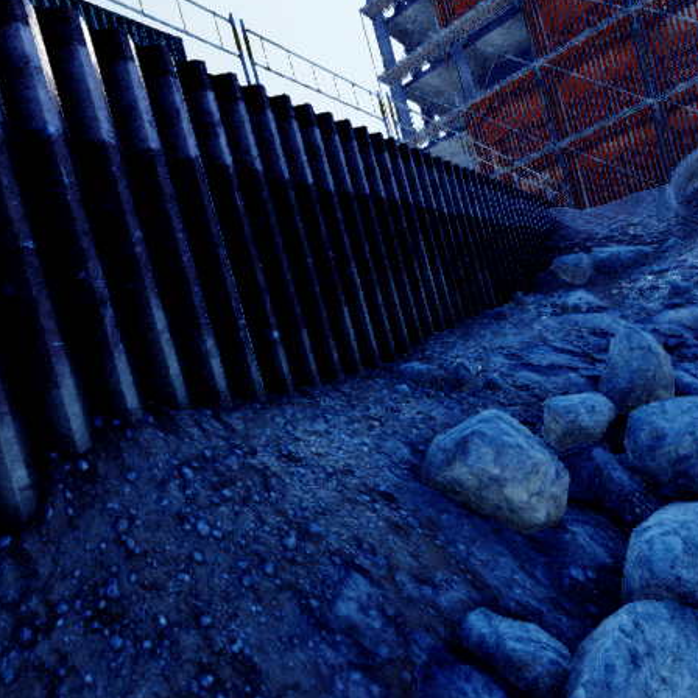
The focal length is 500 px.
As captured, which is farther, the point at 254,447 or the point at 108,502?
the point at 254,447

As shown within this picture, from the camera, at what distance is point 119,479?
3.70 metres

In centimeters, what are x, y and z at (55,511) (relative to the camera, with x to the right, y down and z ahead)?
(-210, 117, 335)

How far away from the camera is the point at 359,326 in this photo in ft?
24.3

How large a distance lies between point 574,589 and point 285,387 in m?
3.45

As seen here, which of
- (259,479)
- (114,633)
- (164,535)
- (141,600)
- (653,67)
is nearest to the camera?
(114,633)

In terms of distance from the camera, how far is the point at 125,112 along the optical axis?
5018 millimetres

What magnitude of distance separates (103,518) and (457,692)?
105 inches

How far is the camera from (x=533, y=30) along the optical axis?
2713 centimetres

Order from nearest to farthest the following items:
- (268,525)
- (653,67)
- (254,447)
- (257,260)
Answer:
(268,525)
(254,447)
(257,260)
(653,67)

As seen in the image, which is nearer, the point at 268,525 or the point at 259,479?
the point at 268,525

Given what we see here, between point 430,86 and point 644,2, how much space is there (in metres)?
12.0

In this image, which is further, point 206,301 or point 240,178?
point 240,178

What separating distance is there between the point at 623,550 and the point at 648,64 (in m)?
27.7

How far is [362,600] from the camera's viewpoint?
3362 mm

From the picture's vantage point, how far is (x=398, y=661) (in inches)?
120

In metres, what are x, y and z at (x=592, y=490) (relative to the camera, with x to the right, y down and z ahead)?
(2.51, 1.49, 5.23)

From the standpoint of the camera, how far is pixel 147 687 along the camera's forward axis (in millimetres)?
2612

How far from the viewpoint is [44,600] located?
2.89 m

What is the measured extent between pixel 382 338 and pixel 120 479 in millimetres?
4825

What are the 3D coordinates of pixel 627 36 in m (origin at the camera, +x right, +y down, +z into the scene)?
(11.96, -13.43, 23.77)

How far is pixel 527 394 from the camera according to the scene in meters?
7.04

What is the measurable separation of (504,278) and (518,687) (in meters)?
11.1
